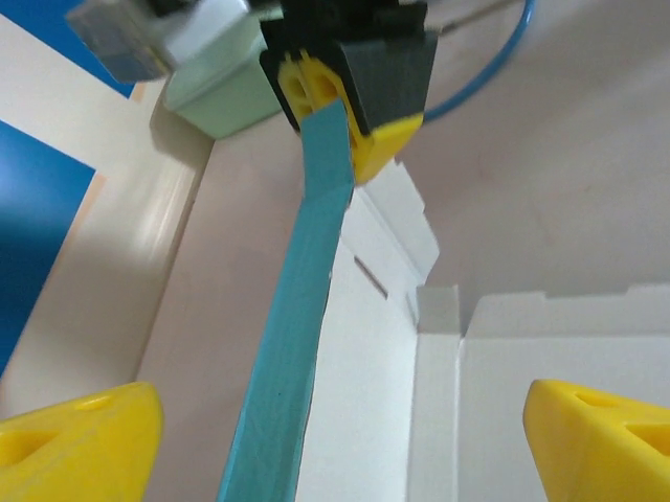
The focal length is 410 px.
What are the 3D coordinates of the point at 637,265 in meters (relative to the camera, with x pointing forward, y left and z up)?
(0.229, -0.170, -0.008)

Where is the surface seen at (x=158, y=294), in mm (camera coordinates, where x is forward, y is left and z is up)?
(598, 258, -64)

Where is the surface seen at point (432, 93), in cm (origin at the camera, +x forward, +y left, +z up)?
(38.8, -9.2, 14.8)

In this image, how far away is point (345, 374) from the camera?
7.38 inches

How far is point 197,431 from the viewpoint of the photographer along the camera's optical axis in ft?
1.343

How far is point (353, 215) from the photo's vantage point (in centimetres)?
20.0

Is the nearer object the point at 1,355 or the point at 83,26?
the point at 83,26

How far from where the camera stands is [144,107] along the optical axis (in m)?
0.623

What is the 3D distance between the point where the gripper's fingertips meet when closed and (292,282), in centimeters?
4.9

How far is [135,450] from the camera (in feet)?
0.276

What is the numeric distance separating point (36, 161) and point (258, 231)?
0.294 meters

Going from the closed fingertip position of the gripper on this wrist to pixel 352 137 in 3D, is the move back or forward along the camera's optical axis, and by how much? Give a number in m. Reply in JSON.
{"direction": "forward", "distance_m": 0.075}

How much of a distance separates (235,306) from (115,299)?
212 millimetres

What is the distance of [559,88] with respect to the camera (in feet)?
1.000

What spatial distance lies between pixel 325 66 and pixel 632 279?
0.204 metres

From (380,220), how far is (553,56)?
21.9cm

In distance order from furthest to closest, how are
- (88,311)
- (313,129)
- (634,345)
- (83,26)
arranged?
(88,311)
(634,345)
(313,129)
(83,26)

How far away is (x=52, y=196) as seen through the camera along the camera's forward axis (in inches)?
20.15

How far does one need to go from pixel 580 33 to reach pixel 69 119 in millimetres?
585

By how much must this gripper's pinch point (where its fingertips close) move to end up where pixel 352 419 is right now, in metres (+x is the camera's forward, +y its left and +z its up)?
(0.096, -0.006, -0.043)

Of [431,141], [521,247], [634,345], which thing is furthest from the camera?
[431,141]

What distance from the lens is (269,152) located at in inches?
21.13

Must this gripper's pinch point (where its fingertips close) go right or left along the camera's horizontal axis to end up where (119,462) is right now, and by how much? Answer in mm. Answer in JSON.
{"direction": "left", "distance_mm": 43}

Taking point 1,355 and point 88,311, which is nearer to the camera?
point 1,355

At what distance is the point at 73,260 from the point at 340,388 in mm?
478

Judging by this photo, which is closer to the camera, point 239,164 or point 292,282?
point 292,282

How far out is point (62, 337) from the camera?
0.498 meters
